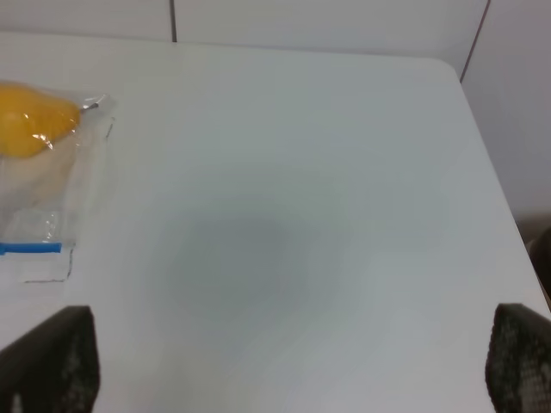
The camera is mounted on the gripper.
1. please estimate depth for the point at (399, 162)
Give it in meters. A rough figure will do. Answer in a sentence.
The point at (399, 162) sits about 0.57 m away.
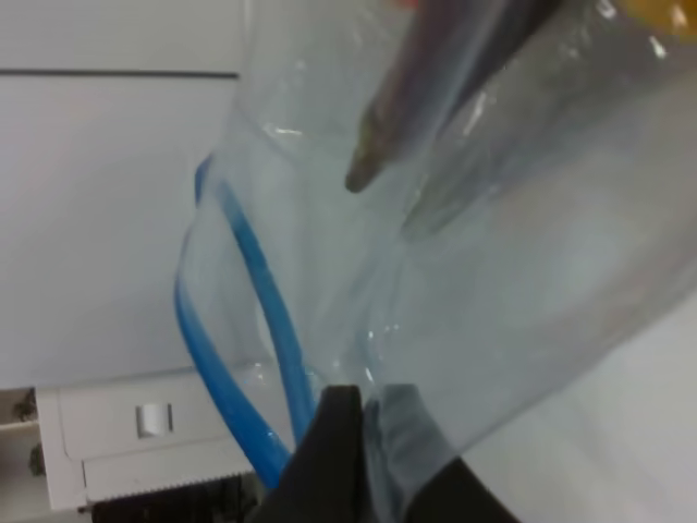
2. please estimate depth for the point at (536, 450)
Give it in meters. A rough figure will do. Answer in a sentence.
The point at (536, 450) sits about 0.30 m away.
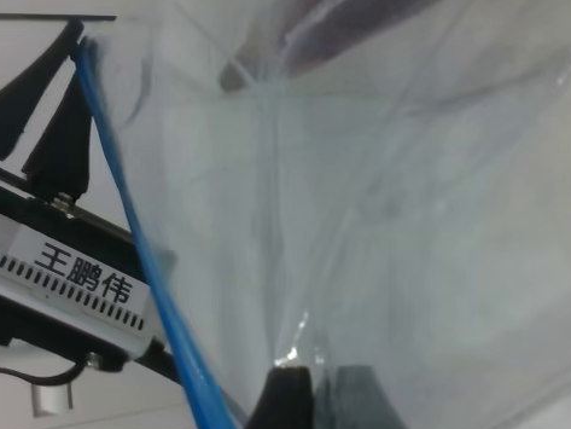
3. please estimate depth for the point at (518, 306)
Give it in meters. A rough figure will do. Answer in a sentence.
The point at (518, 306) sits about 0.28 m away.
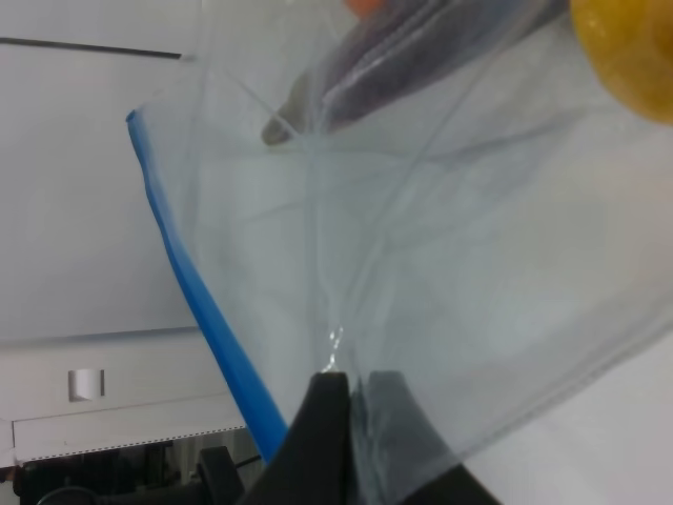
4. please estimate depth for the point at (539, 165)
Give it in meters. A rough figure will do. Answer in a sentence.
The point at (539, 165) sits about 0.28 m away.
